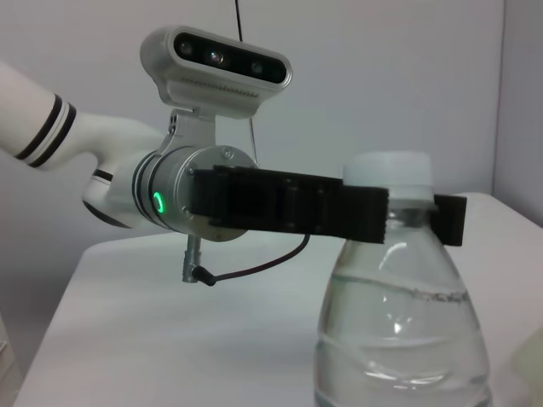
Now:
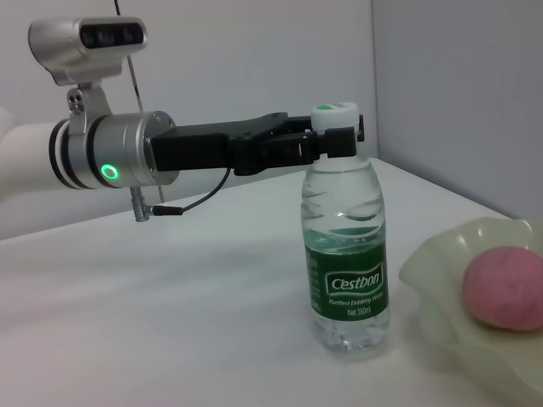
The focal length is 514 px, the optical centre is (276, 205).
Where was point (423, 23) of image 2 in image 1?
out of view
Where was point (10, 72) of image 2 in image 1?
[136, 92]
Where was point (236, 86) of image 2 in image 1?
[347, 115]
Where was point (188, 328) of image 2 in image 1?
[280, 380]
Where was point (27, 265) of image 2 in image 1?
[134, 279]
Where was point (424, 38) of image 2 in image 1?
out of view
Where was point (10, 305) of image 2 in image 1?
[116, 321]
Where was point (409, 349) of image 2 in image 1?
out of view
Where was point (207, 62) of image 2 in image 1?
[321, 91]
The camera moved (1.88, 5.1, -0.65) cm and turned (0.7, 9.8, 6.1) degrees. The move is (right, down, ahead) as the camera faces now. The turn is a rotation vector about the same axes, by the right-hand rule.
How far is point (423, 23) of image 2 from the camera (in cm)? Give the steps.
In image 1: out of view, so can't triangulate
Depth ≈ 66.9 cm
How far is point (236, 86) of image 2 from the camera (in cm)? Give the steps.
In image 1: (347, 115)
Lens distortion: small
Corrected for the turn = (347, 115) rotated by (-0.7, -9.8, -6.1) degrees = (249, 120)
Shift in y = 120 - 86 = 34 px
Pixels from centre = 120 - 205 = -85 px
Depth = (focal length × move down - pixels from centre × move ahead) / shift = (514 × 5.1 - (-85) × (-0.65)) / 34 = (2621.4 - 55.25) / 34 = 2566.15 / 34 = 75.5 cm
